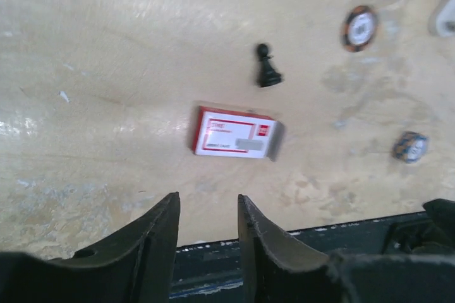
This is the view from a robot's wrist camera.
Please check if the small staple box's width goes beyond 6.8cm. Return a boolean.
False

What's the distance between the striped round poker chip at <359, 29> and the small staple box at <236, 134>? No need to be exact.
15cm.

Now determine: the black chess pawn or the striped round poker chip at <359, 29>, which is farther from the camera?
The striped round poker chip.

